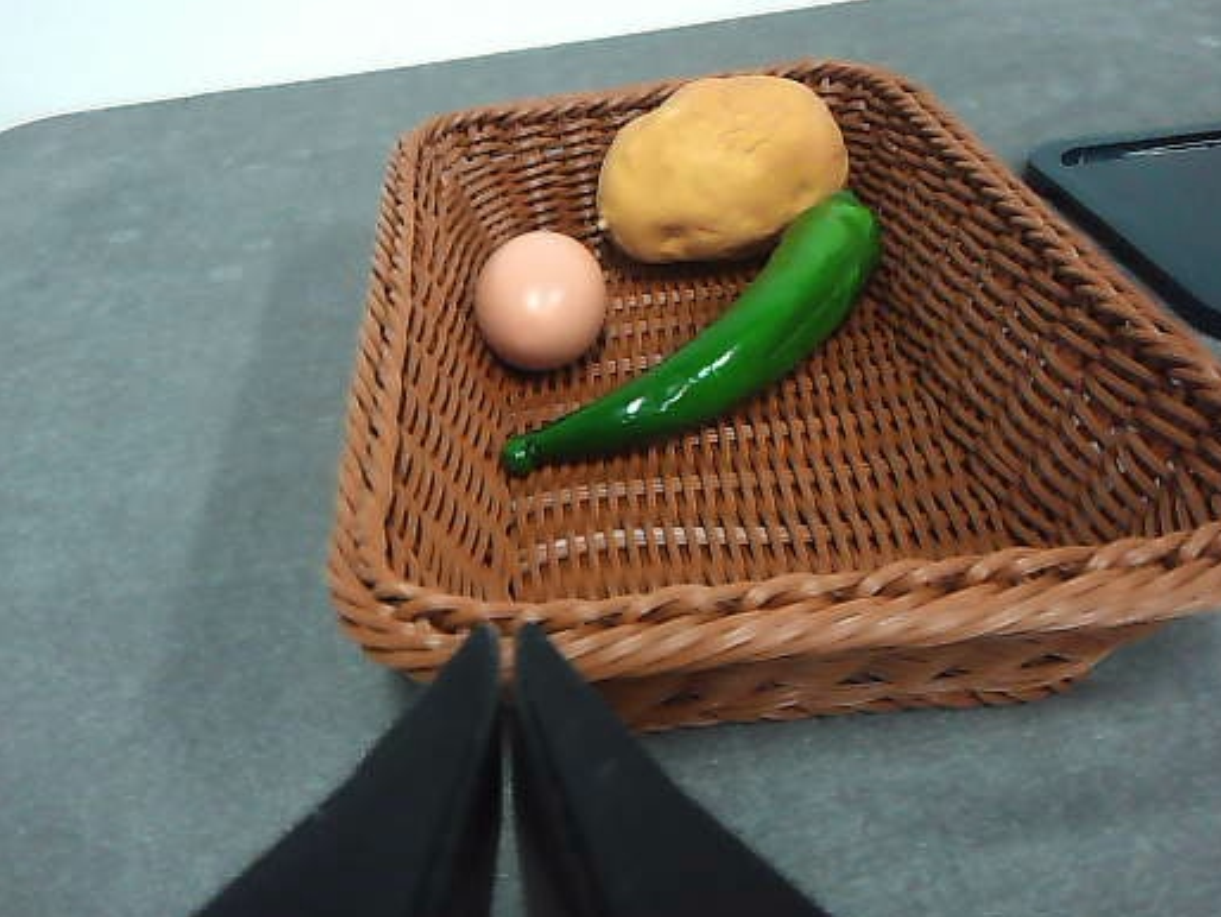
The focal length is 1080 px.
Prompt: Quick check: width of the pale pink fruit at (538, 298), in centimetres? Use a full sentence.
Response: For the pale pink fruit at (538, 298), the width is 4.1 centimetres.

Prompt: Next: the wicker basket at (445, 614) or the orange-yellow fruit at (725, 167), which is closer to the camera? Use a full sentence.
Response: When the wicker basket at (445, 614) and the orange-yellow fruit at (725, 167) are compared by distance to the camera, the closer is the wicker basket.

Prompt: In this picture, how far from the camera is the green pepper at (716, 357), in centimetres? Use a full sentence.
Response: The green pepper at (716, 357) lies at roughly 31.6 centimetres from the camera.

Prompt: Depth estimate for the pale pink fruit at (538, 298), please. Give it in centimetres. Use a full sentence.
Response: Measured from the camera, the pale pink fruit at (538, 298) is 33.7 centimetres away.

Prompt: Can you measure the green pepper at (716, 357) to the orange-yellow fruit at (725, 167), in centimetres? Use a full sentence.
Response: The estimated distance from the orange-yellow fruit at (725, 167) to the green pepper at (716, 357) is 8.3 centimetres.

